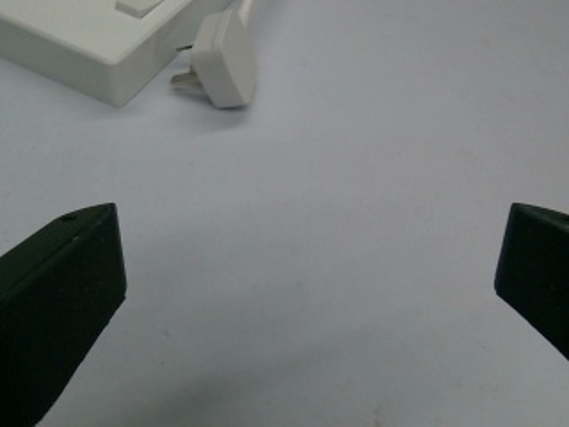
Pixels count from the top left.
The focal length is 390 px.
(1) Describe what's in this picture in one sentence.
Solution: Two dark gripper fingers reach in from the sides over a pale surface, with a white plug and part of a white box-like object near the top left.
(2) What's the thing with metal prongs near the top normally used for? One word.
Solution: Power
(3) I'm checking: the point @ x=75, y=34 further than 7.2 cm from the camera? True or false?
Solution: True.
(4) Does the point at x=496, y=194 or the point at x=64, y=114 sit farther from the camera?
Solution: point at x=496, y=194
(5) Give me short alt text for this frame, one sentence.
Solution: Wrist camera view of a white plug lying on a pale surface beside the corner of a white object.
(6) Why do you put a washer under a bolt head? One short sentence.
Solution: It spreads the clamping load and protects the surface underneath.
